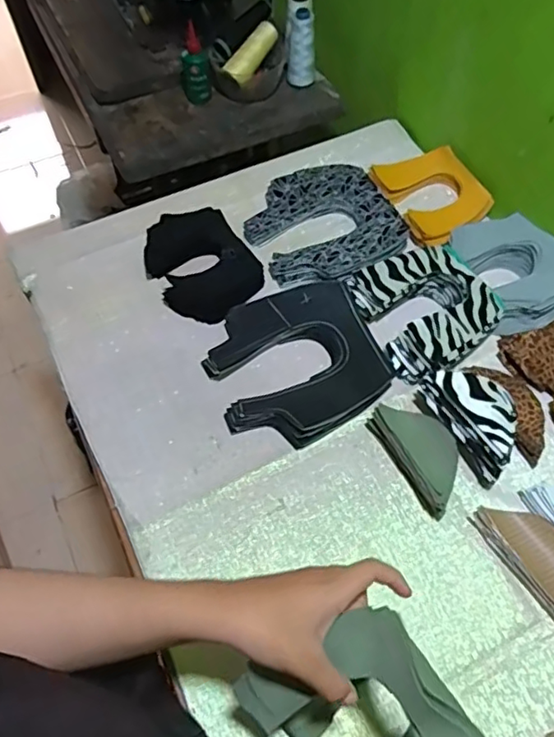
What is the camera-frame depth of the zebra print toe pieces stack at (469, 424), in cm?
60.7
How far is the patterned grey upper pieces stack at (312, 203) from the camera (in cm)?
78.5
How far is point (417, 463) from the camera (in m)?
0.583
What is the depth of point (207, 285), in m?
0.734
